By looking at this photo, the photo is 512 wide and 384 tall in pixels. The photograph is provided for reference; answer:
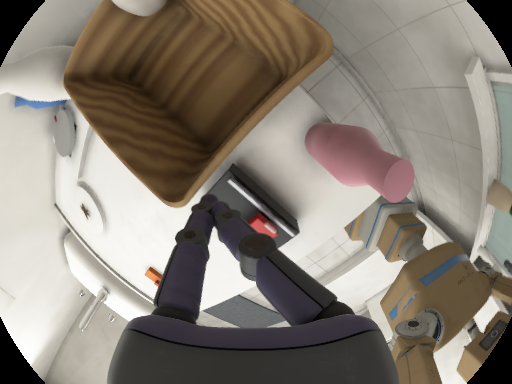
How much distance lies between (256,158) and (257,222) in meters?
0.090

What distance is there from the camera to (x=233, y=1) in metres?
0.083

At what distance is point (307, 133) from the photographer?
21.6cm

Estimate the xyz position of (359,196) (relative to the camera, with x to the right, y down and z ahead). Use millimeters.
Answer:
(175, 8, 254)

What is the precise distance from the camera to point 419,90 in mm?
452

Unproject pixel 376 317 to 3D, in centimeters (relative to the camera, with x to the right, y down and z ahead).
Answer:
(158.3, 164.9, 142.4)

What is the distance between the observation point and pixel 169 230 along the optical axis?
30.5 cm

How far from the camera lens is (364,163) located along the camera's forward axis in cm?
10.1

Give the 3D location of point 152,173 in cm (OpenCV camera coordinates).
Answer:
(-9.0, -1.6, 13.1)

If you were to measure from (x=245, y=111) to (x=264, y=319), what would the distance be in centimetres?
274.5

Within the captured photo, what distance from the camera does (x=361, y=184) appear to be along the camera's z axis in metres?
0.120

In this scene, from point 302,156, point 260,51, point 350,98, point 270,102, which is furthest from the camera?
point 350,98

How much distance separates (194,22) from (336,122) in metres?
1.100

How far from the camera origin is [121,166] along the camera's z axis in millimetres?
255

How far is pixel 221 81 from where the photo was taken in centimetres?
19.0

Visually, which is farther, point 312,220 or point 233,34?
point 312,220

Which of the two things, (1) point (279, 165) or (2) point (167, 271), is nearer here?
(2) point (167, 271)

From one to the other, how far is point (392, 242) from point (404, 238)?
0.063 meters

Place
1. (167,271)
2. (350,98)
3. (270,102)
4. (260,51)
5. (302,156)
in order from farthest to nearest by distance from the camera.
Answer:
(350,98) > (302,156) > (260,51) > (270,102) > (167,271)

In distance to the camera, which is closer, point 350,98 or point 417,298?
point 417,298

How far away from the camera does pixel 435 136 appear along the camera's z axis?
54.7 cm

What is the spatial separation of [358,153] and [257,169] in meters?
0.157

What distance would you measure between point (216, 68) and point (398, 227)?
2.538ft
